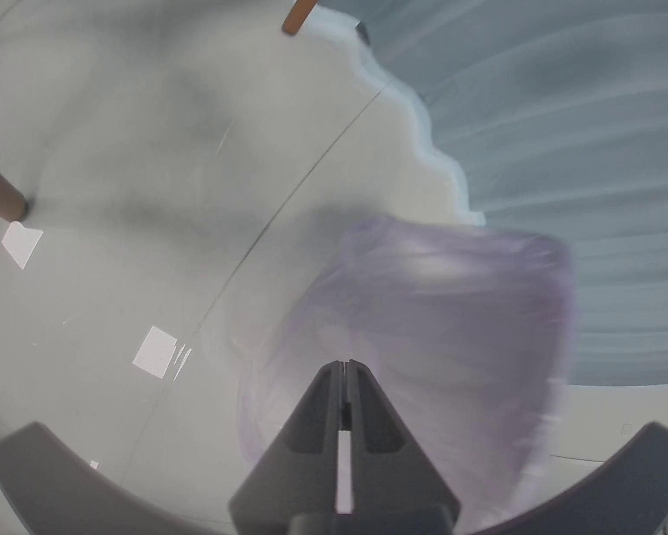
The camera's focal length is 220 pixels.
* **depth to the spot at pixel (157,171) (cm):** 15.6
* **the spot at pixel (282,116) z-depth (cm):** 22.7
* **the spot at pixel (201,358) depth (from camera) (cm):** 18.3
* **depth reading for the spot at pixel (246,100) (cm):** 19.9
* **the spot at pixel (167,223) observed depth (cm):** 16.5
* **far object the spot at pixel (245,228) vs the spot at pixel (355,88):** spot at pixel (355,88)
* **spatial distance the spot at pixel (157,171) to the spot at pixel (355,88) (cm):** 34.1
